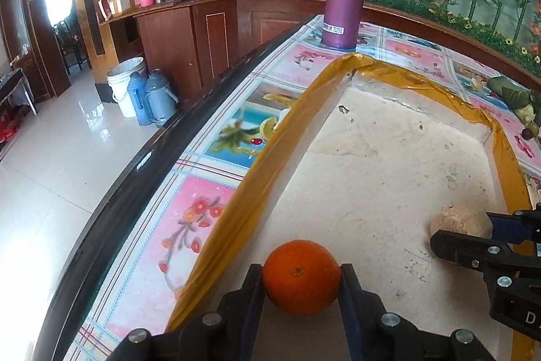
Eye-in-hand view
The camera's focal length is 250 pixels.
I'm curious how wide the orange is. Tell me briefly.
Answer: The real-world width of the orange is close to 34 mm.
If I'm looking through this camera, how far away is the orange? Tell me briefly.
Answer: From where the picture was taken, the orange is about 101 mm away.
What's the distance from my viewpoint to the purple flask @ (339, 14)? Tell me briefly.
Answer: From the viewpoint of this photo, the purple flask @ (339, 14) is 319 mm away.
